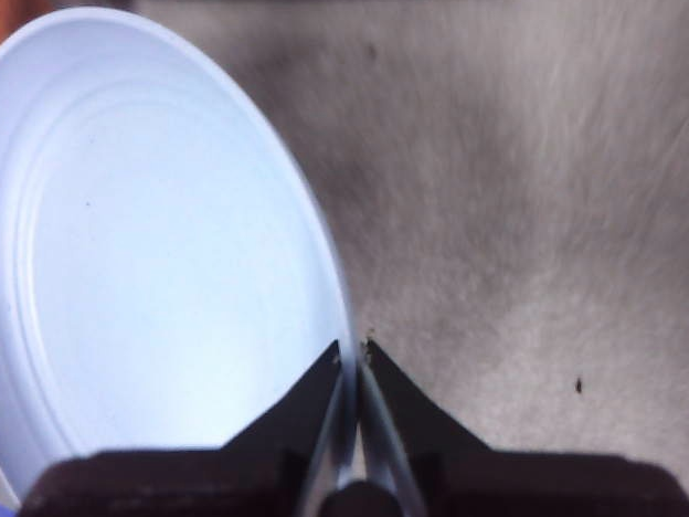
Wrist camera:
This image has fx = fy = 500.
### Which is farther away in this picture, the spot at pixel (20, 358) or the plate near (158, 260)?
Probably the spot at pixel (20, 358).

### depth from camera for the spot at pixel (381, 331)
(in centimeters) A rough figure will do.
Approximately 22 centimeters.

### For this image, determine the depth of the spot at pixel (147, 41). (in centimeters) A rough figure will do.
The depth is 15 centimeters.

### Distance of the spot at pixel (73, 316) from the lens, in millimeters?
That's 201 millimeters.

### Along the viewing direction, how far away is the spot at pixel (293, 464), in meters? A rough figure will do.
About 0.07 meters from the camera.

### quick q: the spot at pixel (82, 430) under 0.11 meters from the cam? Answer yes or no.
No

